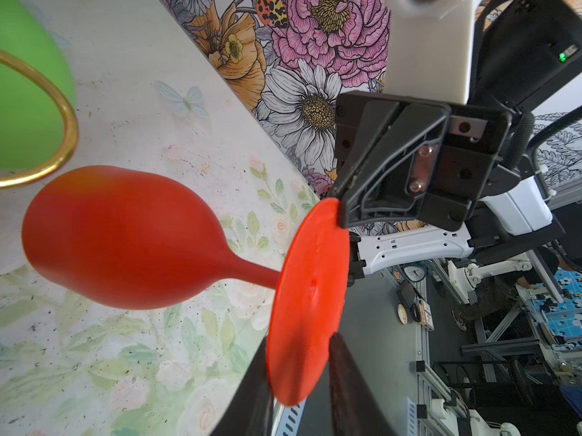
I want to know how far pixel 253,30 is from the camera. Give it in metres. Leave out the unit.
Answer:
0.641
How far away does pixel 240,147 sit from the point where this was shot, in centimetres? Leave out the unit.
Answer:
60.2
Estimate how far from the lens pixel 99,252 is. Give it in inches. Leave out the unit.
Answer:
4.9
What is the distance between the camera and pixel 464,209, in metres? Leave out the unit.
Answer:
0.144
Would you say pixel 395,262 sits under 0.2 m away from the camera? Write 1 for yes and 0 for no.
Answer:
0
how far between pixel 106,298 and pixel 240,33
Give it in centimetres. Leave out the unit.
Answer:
72.6
